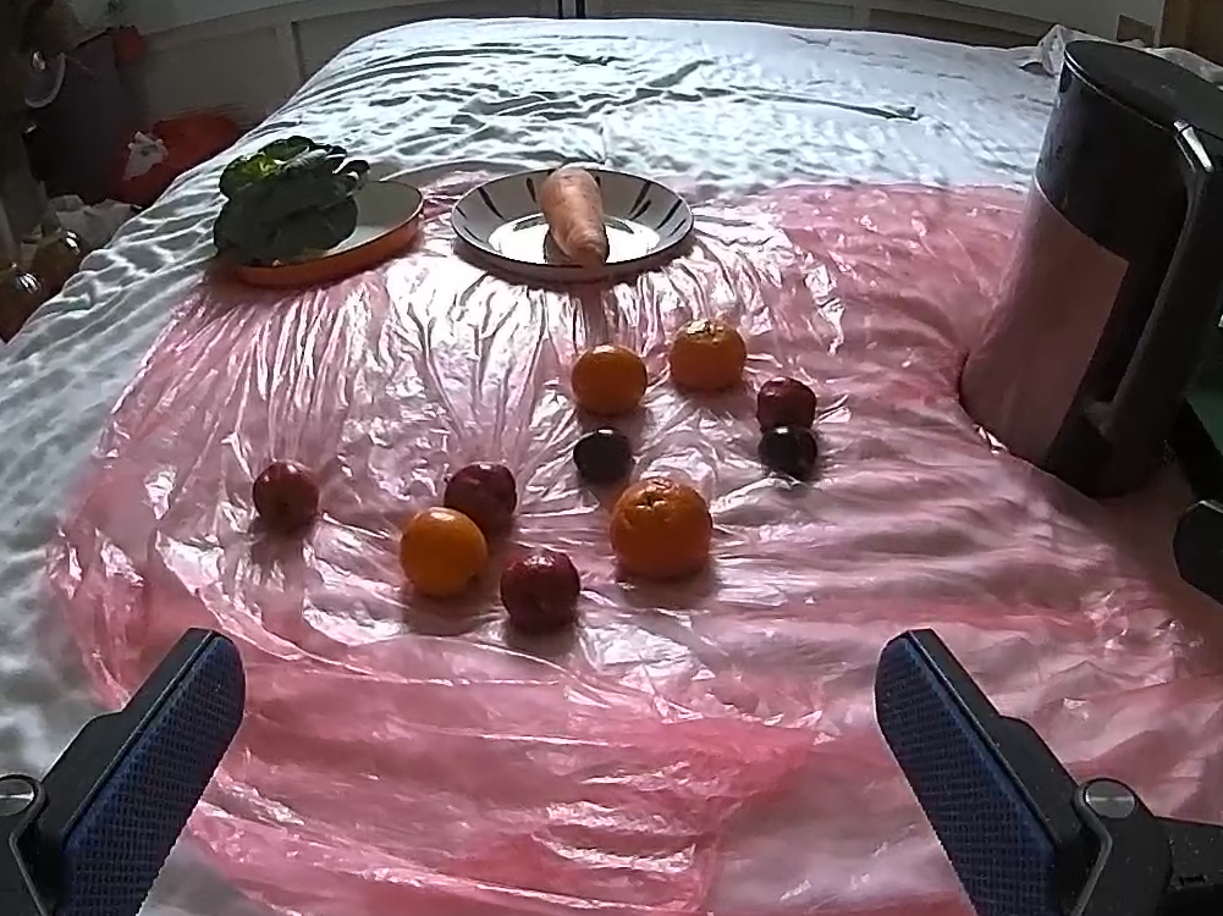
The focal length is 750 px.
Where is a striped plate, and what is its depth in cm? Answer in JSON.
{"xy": [506, 229], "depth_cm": 62.3}
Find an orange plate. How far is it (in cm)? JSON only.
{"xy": [389, 218], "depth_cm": 59.5}
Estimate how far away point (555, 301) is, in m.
0.50
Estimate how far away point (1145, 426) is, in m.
0.26
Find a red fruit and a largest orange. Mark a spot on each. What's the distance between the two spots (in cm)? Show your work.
Red fruit: pixel (540, 588), depth ~ 29.4 cm
Largest orange: pixel (660, 528), depth ~ 30.8 cm
Offset in the image plane ~ 5.4 cm
Depth offset = 30.8 - 29.4 = 1.4 cm
Distance = sqrt(offset in the image plane**2 + depth offset**2) = sqrt(5.4**2 + 1.4**2) = 5.6 cm
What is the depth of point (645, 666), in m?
0.27
